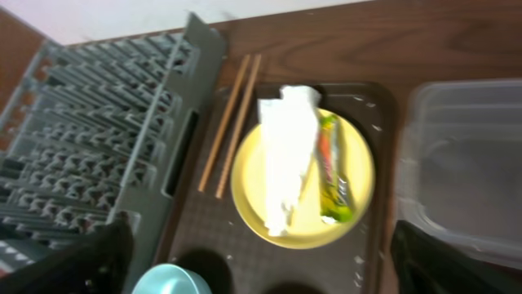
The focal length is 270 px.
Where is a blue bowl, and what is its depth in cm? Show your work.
Location: (167, 278)
Endpoints: (140, 278), (202, 278)
Span in pixels = 202 − 140 = 62 px
Real span ≈ 8.5 cm
Depth = focal length × real span / span in pixels = 270 × 8.5 / 62 = 37.0 cm
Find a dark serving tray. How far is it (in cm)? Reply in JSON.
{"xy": [210, 244], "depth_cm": 37.9}
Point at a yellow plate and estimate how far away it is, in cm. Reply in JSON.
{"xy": [311, 233], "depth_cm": 32.1}
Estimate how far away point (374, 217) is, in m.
0.30
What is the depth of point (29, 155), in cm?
64.1
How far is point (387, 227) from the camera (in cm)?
29.4
